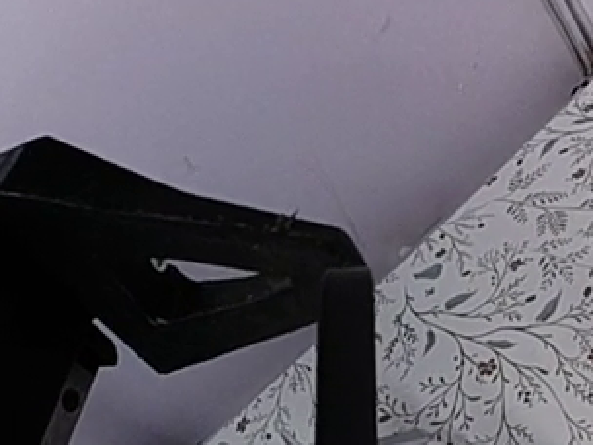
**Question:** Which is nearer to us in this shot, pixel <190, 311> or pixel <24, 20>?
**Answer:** pixel <190, 311>

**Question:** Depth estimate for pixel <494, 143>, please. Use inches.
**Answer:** 29.4 inches

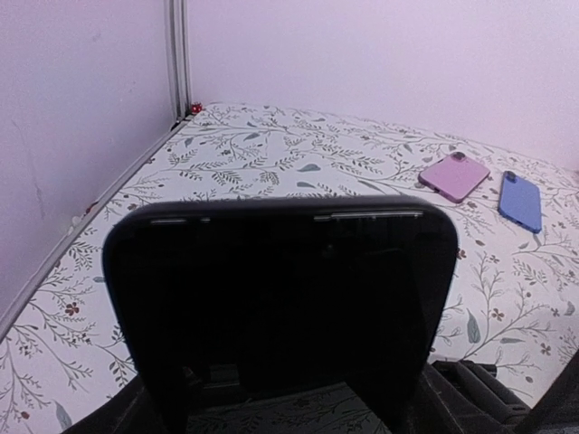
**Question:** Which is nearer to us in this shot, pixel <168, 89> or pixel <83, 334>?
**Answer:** pixel <83, 334>

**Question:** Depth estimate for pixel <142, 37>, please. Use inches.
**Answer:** 16.1 inches

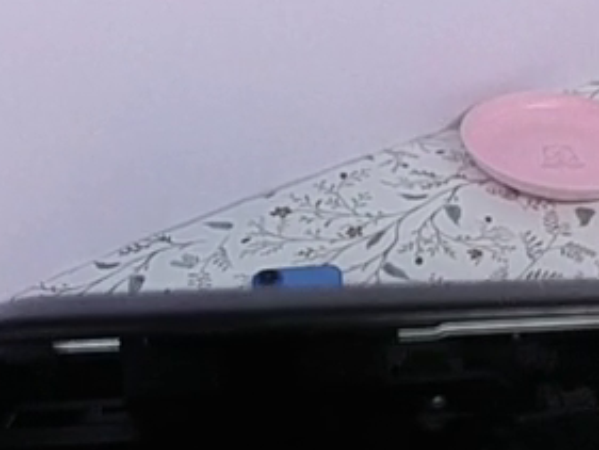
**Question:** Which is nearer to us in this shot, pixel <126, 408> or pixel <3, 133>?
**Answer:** pixel <126, 408>

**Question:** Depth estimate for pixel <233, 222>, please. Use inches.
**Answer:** 25.9 inches

